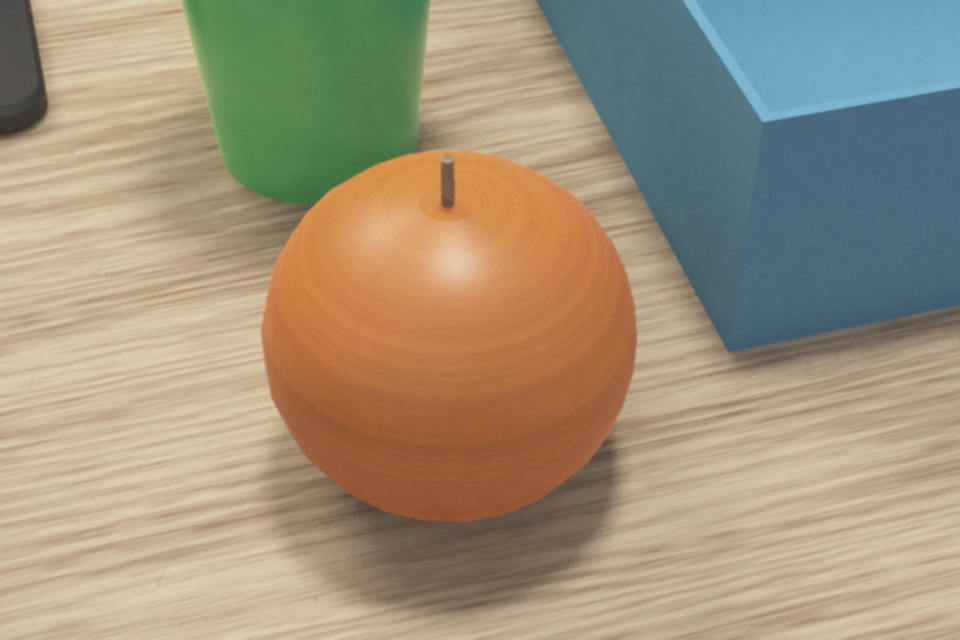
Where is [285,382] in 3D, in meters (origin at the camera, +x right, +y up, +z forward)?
(-0.035, -0.011, 0.304)

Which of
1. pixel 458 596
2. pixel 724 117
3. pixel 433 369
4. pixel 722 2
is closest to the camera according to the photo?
pixel 433 369

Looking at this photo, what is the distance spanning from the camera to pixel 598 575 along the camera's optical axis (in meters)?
0.322

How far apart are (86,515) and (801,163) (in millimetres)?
158

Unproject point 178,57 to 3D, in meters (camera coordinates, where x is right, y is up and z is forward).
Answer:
(-0.080, 0.069, 0.444)

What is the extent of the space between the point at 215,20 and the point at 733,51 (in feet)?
0.477

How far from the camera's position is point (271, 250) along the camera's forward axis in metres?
0.389

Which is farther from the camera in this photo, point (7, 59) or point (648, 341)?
point (7, 59)

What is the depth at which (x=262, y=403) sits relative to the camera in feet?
1.162

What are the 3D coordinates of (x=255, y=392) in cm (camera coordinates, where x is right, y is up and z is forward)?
(-4.8, -1.5, 35.6)

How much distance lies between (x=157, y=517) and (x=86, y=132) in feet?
0.420

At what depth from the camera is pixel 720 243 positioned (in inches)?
14.06

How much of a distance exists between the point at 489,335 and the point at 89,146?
0.552ft

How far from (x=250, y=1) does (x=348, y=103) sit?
0.035 meters

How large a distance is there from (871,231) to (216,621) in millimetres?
156

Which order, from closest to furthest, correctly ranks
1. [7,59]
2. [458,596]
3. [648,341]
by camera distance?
[458,596]
[648,341]
[7,59]

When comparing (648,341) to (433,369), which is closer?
(433,369)

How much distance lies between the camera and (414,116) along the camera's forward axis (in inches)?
15.83

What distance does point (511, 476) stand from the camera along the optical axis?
0.299m

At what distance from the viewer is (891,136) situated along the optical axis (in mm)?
334

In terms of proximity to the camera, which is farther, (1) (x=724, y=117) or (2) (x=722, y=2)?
(2) (x=722, y=2)

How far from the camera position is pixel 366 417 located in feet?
0.959

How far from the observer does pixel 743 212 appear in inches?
13.41
